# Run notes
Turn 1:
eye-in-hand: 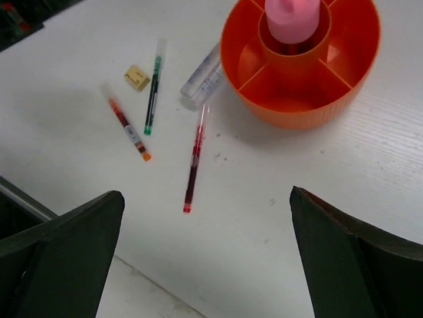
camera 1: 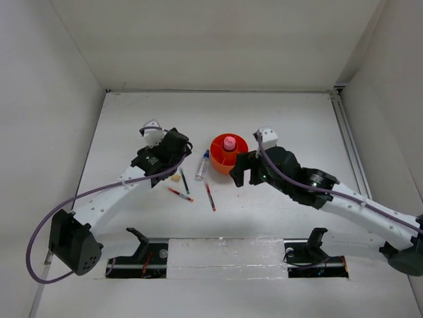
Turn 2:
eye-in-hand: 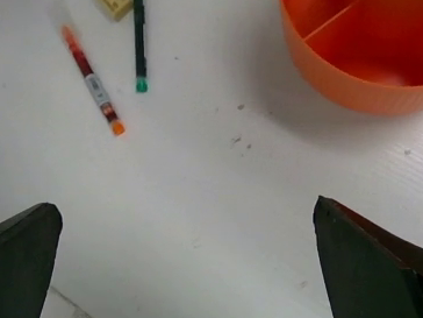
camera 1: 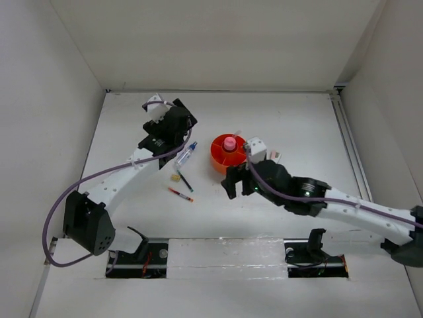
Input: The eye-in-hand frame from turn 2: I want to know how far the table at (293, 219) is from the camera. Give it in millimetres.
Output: Maybe 347 millimeters.
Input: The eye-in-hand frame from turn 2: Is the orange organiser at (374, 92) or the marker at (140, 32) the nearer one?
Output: It's the orange organiser.
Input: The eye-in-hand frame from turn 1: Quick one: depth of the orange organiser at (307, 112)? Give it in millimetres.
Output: Approximately 268 millimeters.
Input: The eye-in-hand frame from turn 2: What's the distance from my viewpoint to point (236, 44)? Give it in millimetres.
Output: Its depth is about 376 millimeters.
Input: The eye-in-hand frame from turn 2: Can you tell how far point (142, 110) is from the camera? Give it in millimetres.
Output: Looks like 383 millimeters.
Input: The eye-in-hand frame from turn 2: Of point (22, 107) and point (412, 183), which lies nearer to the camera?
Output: Point (412, 183), by the look of it.
